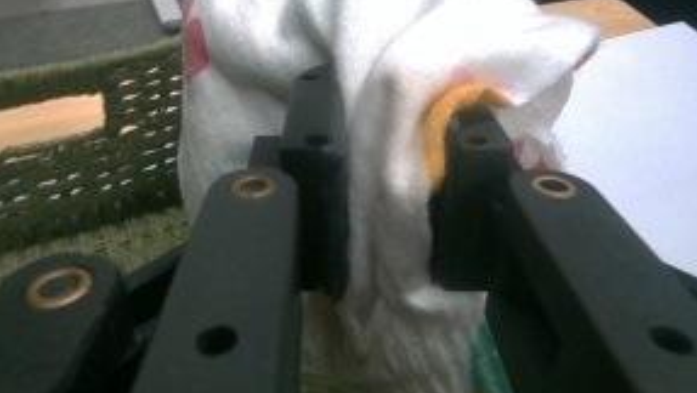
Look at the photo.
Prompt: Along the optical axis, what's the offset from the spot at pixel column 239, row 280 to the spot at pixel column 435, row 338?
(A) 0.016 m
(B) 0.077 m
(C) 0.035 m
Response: C

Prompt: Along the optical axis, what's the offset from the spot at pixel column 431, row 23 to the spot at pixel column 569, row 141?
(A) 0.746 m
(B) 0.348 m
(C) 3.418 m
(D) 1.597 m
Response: B

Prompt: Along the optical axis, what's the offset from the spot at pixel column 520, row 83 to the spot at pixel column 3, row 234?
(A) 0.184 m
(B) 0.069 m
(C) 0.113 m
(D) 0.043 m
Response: A

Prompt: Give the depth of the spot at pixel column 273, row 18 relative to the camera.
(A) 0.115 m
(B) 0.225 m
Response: A

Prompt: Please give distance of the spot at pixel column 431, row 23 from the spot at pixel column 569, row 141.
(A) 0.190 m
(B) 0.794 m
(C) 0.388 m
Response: C

